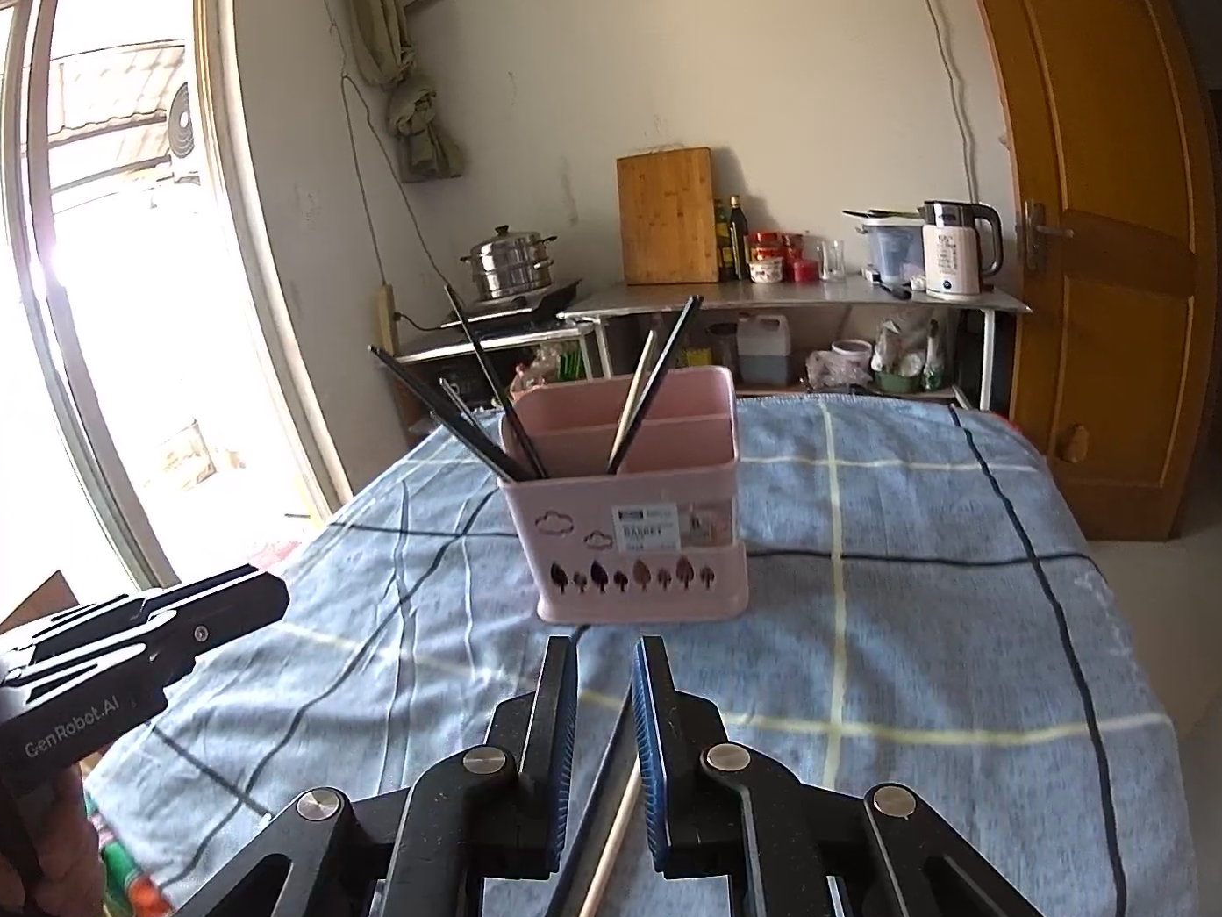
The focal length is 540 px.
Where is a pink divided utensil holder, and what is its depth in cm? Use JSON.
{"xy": [639, 545], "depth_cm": 33.1}
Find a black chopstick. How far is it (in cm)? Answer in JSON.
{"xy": [664, 359], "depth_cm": 27.3}
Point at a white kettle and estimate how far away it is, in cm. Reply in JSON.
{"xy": [956, 272], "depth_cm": 93.5}
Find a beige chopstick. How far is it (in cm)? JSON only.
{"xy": [596, 886], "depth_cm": 20.6}
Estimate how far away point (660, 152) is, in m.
1.400
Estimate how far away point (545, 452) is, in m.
0.356
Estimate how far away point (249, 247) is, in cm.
114.9
